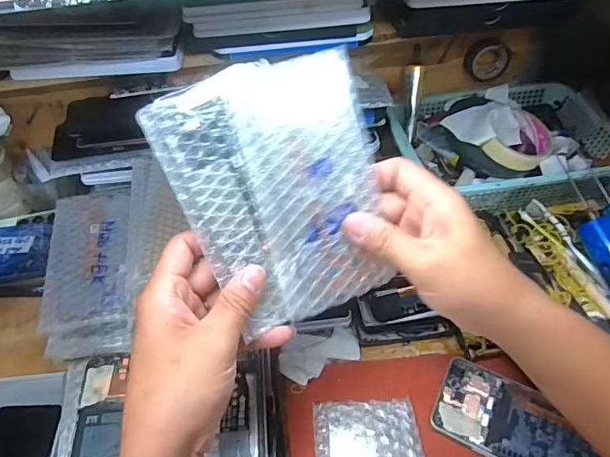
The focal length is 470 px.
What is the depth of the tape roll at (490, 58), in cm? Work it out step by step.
Endpoints: (463, 60), (512, 60)
Actual size ≈ 6.5 cm
Size in pixels = 512 - 463 = 49 px
Depth = focal length · actual size / size in pixels = 470 · 6.5 / 49 = 62.3 cm
